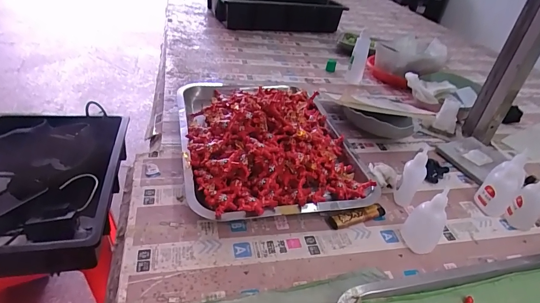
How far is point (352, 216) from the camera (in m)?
0.438
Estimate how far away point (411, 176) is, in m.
0.454
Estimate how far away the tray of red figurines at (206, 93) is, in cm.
54.1
